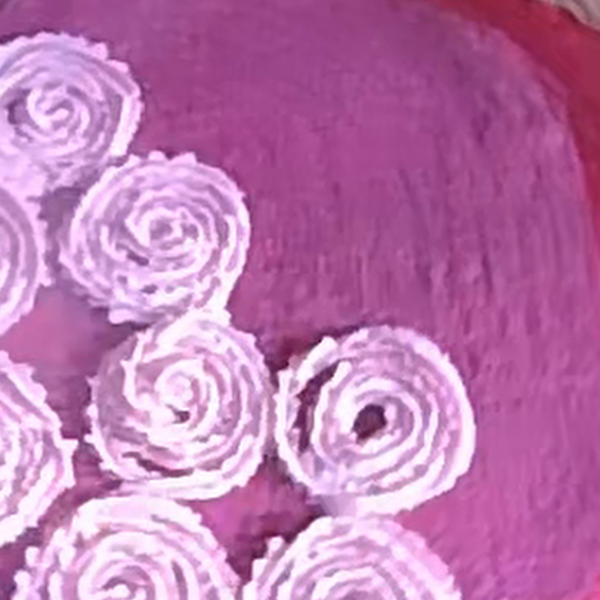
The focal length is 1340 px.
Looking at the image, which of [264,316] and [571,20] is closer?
[264,316]

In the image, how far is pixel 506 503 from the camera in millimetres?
510

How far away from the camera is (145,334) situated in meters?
0.527

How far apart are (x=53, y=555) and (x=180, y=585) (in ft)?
0.158

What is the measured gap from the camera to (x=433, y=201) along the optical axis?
571 millimetres

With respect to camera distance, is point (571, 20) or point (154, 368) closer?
point (154, 368)

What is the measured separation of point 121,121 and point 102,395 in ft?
0.423

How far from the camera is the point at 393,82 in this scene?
0.591 metres

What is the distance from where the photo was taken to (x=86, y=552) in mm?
485

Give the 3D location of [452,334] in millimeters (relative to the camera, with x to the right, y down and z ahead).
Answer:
(61, 14, 546)

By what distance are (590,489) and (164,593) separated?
16.7cm

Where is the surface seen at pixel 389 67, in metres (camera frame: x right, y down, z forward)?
(0.039, -0.101, 0.594)

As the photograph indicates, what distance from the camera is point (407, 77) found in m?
0.592

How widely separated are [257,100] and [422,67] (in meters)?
0.073

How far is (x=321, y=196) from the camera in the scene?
0.572 metres

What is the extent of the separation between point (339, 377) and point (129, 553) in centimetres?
10.9

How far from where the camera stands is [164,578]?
482 mm

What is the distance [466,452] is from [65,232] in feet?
0.609

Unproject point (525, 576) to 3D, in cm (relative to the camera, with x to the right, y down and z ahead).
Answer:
(8.3, 10.2, 49.6)

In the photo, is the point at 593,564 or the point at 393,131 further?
the point at 393,131

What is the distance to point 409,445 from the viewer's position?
51.4 centimetres
